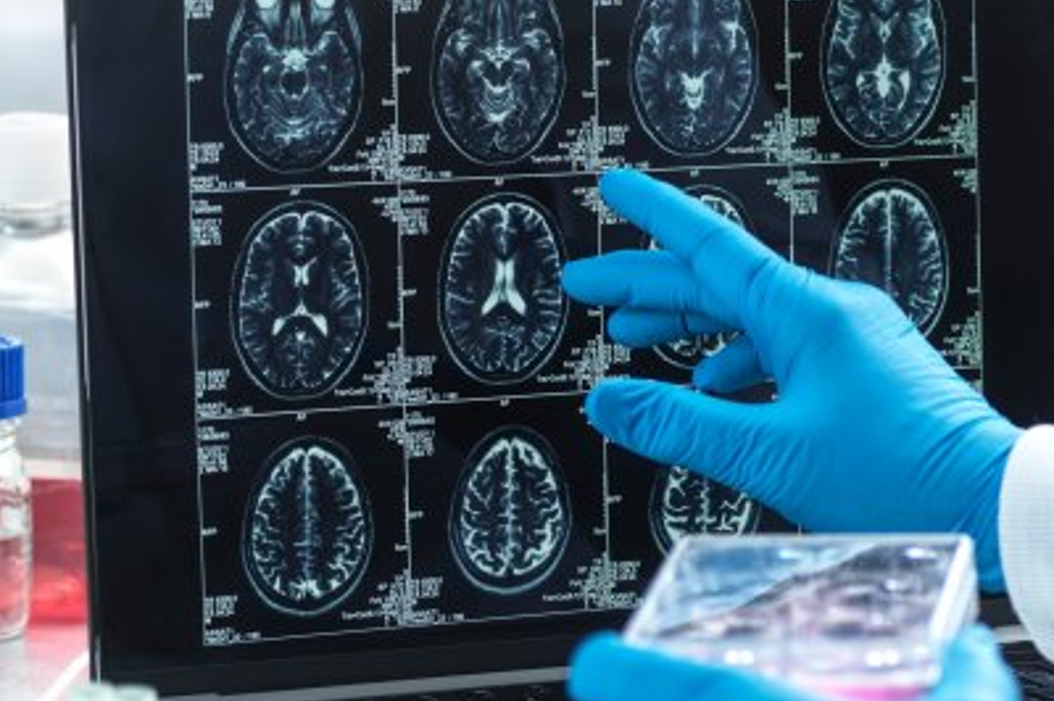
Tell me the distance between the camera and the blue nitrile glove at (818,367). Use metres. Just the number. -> 1.40
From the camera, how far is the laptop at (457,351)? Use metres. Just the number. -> 1.43
